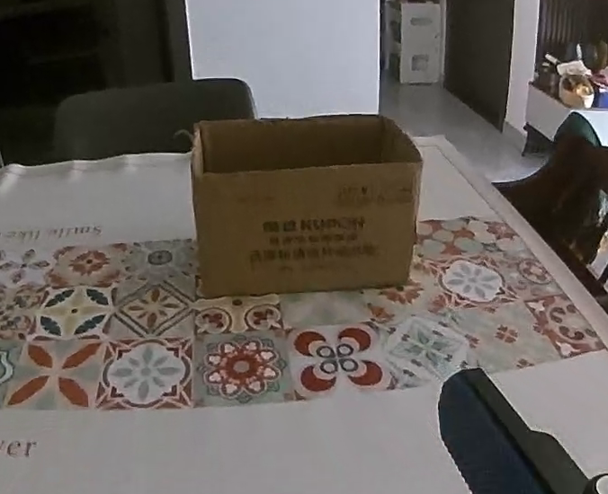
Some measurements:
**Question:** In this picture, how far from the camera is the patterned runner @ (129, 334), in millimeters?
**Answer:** Roughly 540 millimetres

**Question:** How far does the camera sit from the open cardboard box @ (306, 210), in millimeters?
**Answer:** Roughly 546 millimetres

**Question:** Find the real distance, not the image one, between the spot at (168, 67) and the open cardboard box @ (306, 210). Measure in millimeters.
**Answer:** Roughly 1253 millimetres

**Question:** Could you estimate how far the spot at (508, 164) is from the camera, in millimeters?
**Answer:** Roughly 2682 millimetres

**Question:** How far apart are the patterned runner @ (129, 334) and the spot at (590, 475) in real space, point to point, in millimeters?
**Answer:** Roughly 459 millimetres

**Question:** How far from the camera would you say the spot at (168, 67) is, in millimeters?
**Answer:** Roughly 1610 millimetres

